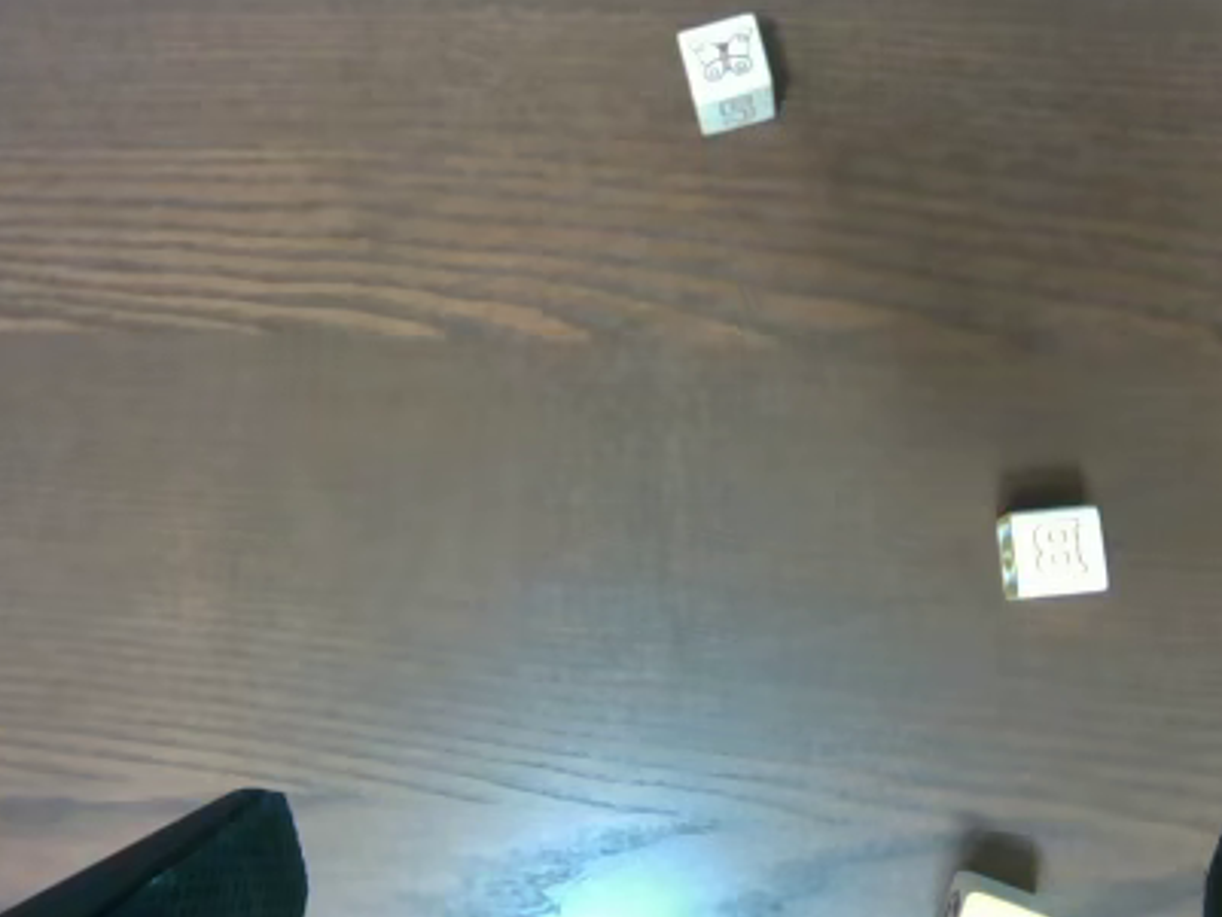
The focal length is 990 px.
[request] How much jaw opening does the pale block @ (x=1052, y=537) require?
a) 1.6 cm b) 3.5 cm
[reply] b)
